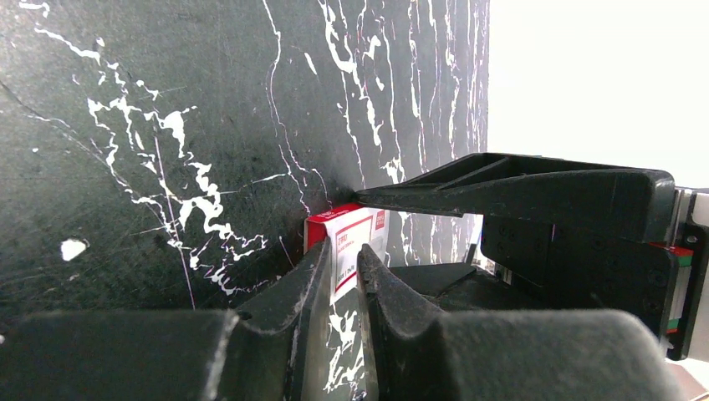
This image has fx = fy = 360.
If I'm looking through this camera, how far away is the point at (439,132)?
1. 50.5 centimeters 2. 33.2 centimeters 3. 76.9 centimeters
2
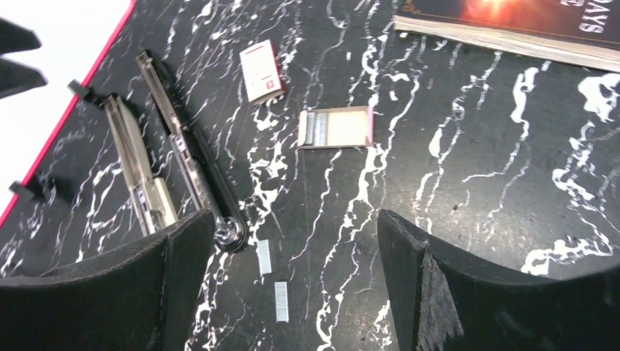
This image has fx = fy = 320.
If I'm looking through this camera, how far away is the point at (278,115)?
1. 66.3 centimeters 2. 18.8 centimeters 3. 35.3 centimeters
3
